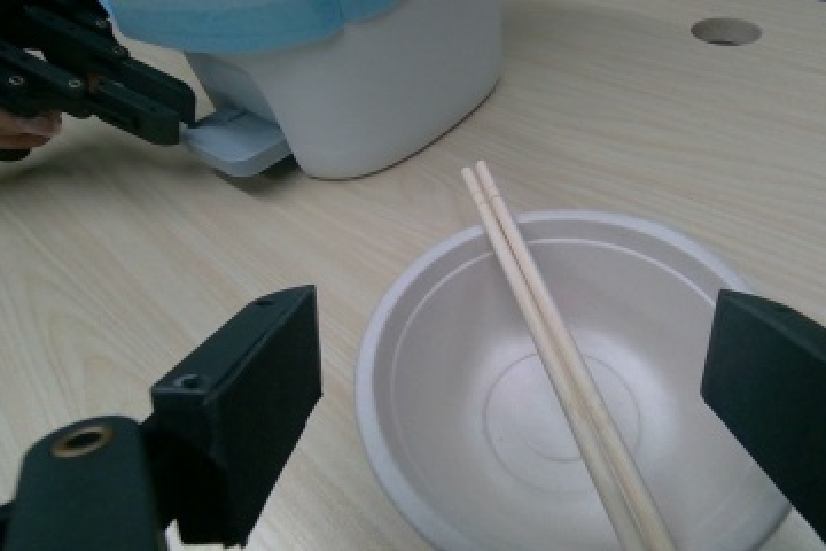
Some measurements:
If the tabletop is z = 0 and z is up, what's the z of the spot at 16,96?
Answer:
Its height is 72 millimeters.
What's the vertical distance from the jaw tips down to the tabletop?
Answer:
I'd estimate 88 millimeters.
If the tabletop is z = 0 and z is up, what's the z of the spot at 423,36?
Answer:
Its height is 67 millimeters.
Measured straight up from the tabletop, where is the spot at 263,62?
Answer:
It's 78 millimeters up.
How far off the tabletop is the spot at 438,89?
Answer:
It's 33 millimeters up.
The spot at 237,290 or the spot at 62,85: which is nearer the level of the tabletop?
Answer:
It's the spot at 237,290.
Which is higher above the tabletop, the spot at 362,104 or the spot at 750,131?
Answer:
It's the spot at 362,104.
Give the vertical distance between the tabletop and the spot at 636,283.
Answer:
Its height is 28 millimeters.
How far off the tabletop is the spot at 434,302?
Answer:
It's 34 millimeters up.
